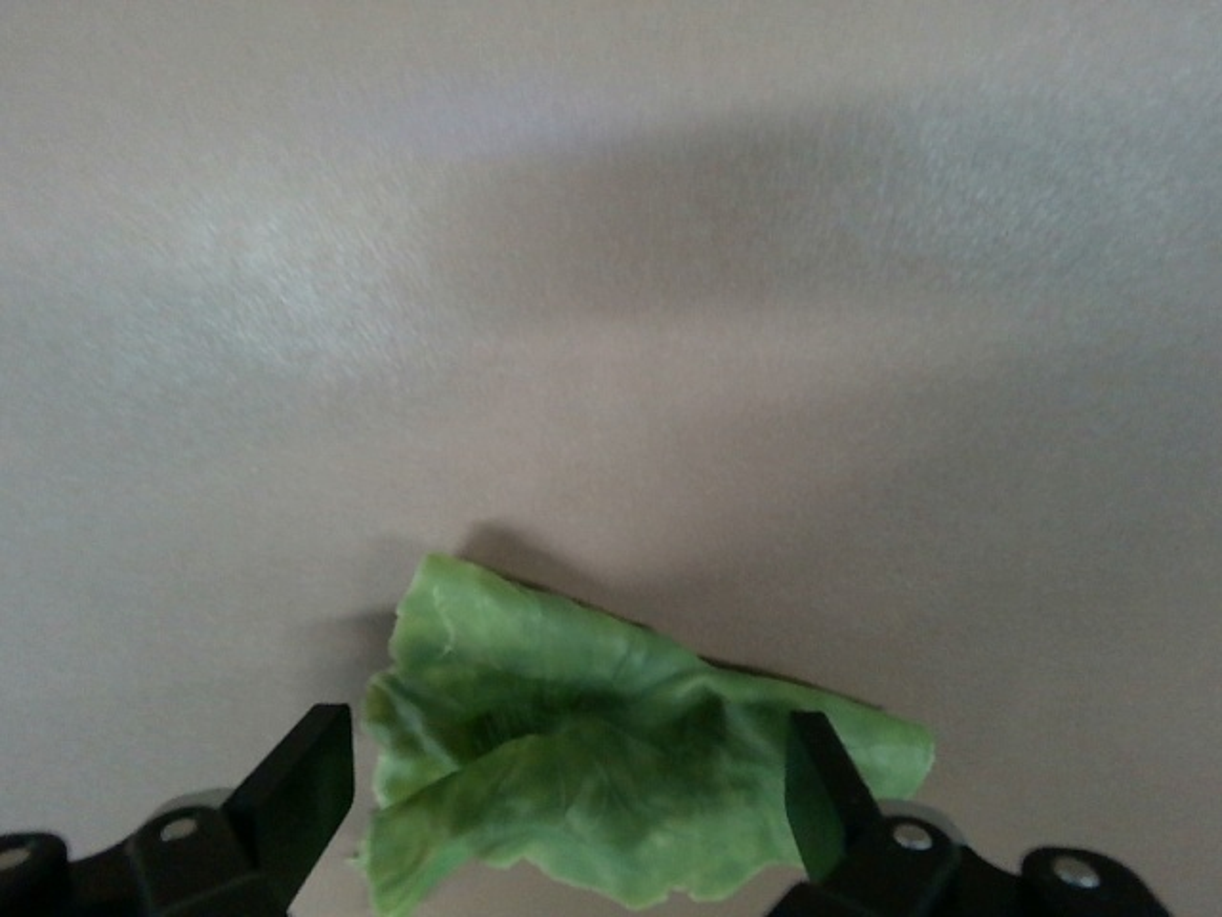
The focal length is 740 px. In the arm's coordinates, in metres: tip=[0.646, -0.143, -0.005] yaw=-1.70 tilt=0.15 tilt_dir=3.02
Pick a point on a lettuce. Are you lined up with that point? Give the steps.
Lettuce: at (611, 765)
Where the gripper would land: (570, 746)
Error right in the picture ≈ 0.010 m
Error up in the picture ≈ 0.007 m (measured in the arm's xy plane; from this camera angle, the point appears below the landing spot)
Picture right, in the arm's axes = (cos(yaw), sin(yaw)) = (cos(-1.70), sin(-1.70)) = (-0.129, -0.992)
Picture up, in the arm's axes = (-sin(yaw), cos(yaw)) = (0.992, -0.129)
Move = error right × picture right + error up × picture up = 0.010 × (-0.129, -0.992) + 0.007 × (0.992, -0.129) = (0.006, -0.011) m
Goal = tip + move = (0.646, -0.143) + (0.006, -0.011) = (0.652, -0.154) m
Distance to move = √(0.006² + (-0.011)²) = 0.013 m
Lined up (within 0.02 m)? 0.013 < 0.02, so yes
